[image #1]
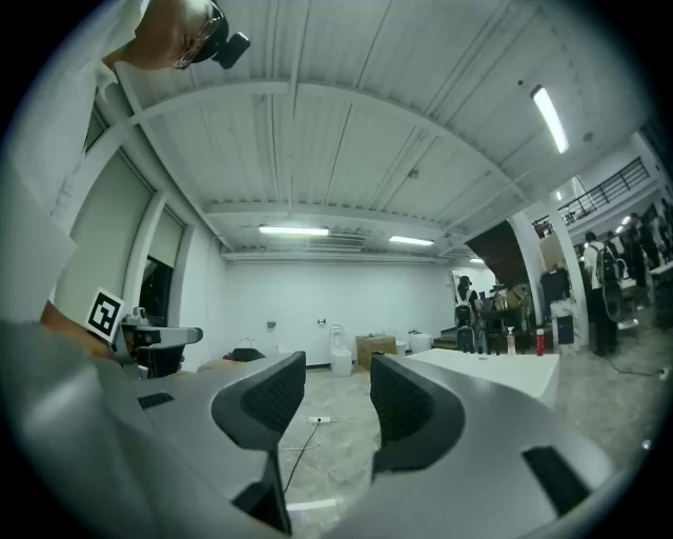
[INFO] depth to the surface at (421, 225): 2.95 m
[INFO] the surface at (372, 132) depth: 1.38 m
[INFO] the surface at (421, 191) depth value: 2.26 m
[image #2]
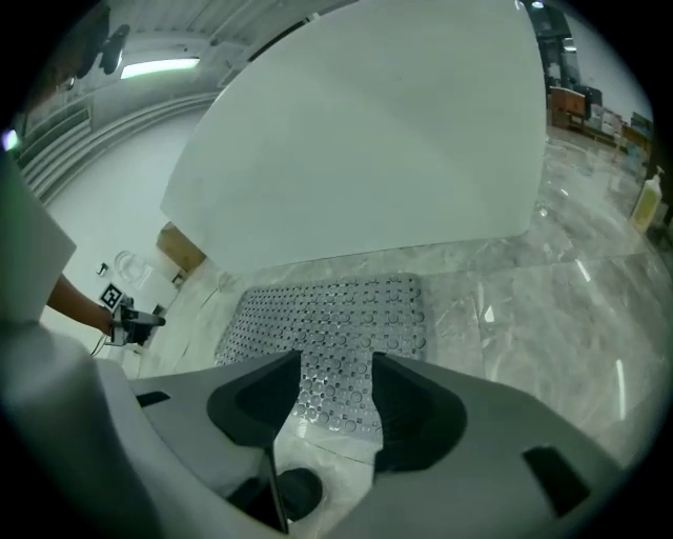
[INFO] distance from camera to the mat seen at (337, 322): 0.38 m
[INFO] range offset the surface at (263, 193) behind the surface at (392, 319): 0.13 m
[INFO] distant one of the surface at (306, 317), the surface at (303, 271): the surface at (303, 271)
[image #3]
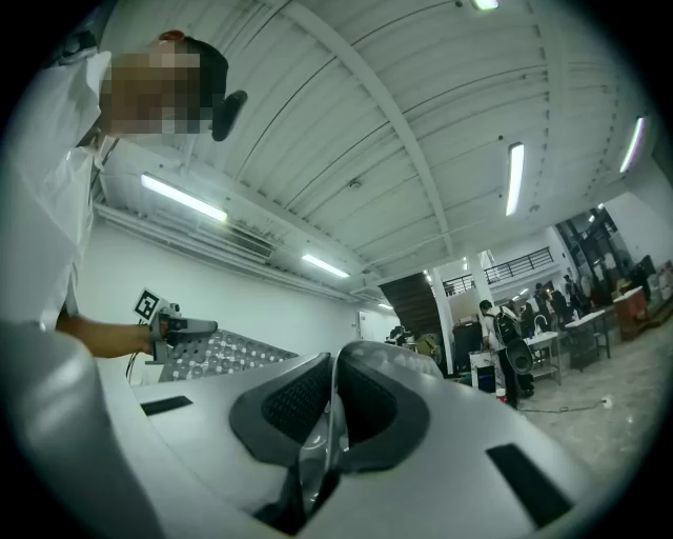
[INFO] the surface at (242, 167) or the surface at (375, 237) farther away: the surface at (375, 237)
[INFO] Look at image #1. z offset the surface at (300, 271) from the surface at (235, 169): 2.17 m
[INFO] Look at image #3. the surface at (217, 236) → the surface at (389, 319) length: 6.75 m
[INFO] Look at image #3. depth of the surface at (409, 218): 2.30 m
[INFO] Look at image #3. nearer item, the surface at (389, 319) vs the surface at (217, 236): the surface at (217, 236)
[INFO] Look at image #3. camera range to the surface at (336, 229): 2.56 m
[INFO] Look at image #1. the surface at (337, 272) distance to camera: 4.04 m
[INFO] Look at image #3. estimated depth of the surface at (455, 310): 3.86 m
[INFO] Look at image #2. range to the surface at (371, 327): 0.34 m
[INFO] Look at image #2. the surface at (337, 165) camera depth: 0.35 m
